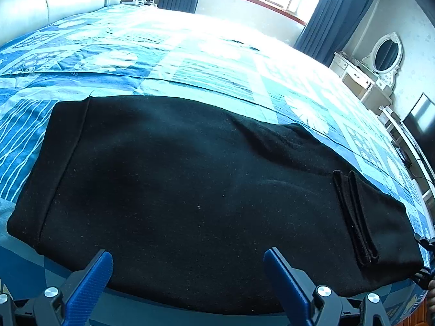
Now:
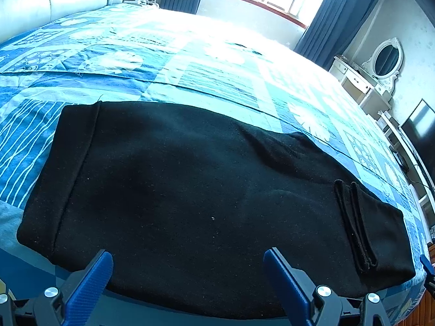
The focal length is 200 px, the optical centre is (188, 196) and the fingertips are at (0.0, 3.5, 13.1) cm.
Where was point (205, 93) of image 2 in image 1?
[198, 88]
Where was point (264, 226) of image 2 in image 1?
[255, 216]
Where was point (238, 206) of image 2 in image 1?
[226, 195]
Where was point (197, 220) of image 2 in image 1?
[181, 209]
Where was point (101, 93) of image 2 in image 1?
[93, 90]
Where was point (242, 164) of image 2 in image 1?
[232, 153]
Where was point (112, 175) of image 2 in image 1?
[98, 167]
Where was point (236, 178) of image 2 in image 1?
[225, 166]
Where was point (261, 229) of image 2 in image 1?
[251, 218]
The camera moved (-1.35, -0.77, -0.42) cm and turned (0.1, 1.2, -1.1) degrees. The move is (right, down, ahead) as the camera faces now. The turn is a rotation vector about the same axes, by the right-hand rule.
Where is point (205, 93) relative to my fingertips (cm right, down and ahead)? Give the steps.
Match in image 1: (198, 88)
Lens distortion: too large to triangulate
Depth by eye ≈ 29.2 cm
Right of the camera ≈ 2.8 cm
Down from the camera ≈ -16.6 cm
Offset = (right, down, depth) − fingertips = (2.8, -16.6, 29.2) − (0.0, 3.5, 13.1) = (2.8, -20.1, 16.1) cm
Between the fingers? no
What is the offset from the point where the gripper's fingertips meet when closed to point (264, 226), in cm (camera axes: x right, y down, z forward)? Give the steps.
Match in image 1: (255, 216)
Lens distortion: too large to triangulate
Depth by eye ≈ 15.4 cm
Right of the camera ≈ 6.3 cm
Down from the camera ≈ 2.5 cm
Offset = (right, down, depth) − fingertips = (6.3, 2.5, 15.4) − (0.0, 3.5, 13.1) = (6.3, -1.0, 2.3) cm
Between the fingers? no
